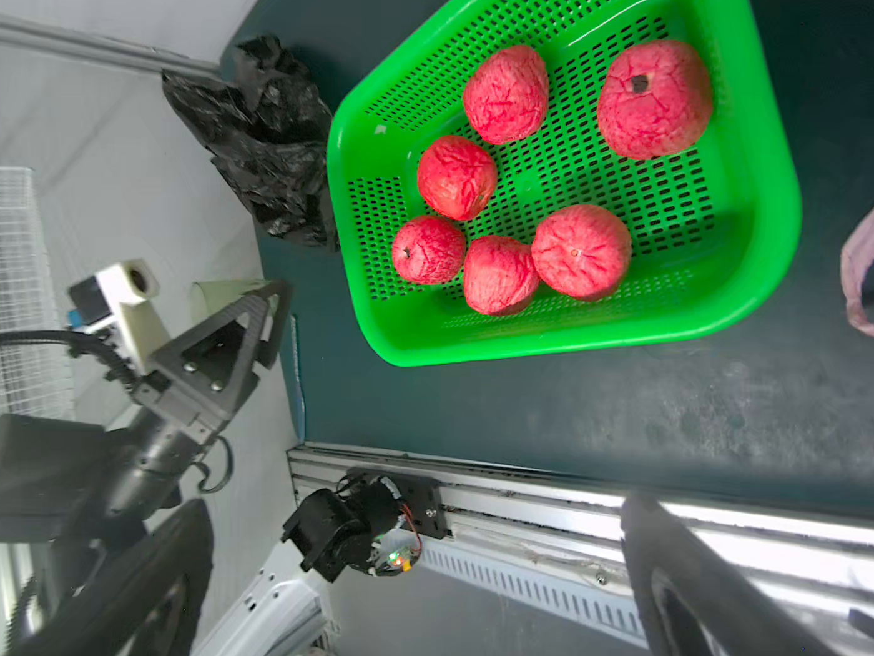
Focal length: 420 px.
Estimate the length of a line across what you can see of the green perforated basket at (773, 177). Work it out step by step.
True span ≈ 36.0 cm
Opposite edges: (328, 178), (775, 100)
Span in pixels = √((775 − 328)² + (178 − 100)²) = 454 px
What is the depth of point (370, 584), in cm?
64.8
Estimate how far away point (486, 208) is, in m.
0.44
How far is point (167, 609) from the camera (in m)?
0.09
